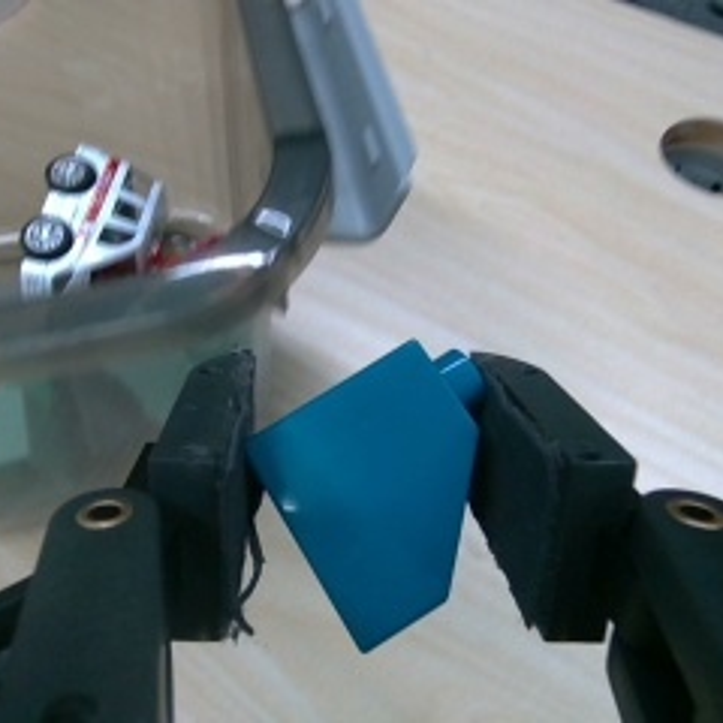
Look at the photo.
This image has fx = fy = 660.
<question>With two side-by-side cameras at this spot, which would have the smaller pixel offset between views: the white toy car or the blue plastic block located at (369, 498)?</question>
<answer>the white toy car</answer>
<question>If the camera faces along -z, as in OpenGL, which would have the larger z coordinate, the white toy car or the blue plastic block located at (369, 498)?</question>
<answer>the blue plastic block</answer>
<question>Using clock directions with 12 straight ahead, is the white toy car nearer 9 o'clock or 3 o'clock for someone behind the camera facing the same way?</question>
<answer>9 o'clock</answer>
<question>If a vertical crop line were drawn between the white toy car and the blue plastic block located at (369, 498), which side, left or right, should you keep to retain the blue plastic block located at (369, 498)?</question>
<answer>right</answer>
